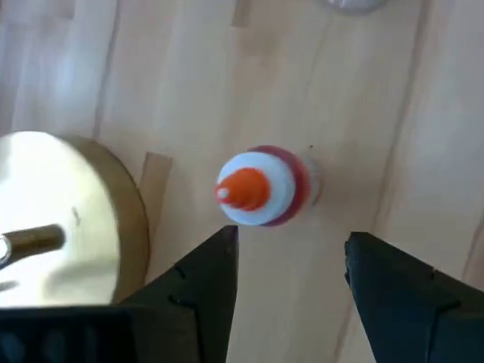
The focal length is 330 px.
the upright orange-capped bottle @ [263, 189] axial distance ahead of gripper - 1.2 centimetres.
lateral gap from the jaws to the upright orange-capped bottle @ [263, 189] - Left by 1.1 centimetres.
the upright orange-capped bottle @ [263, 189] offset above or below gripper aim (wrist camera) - Up by 1.4 centimetres.
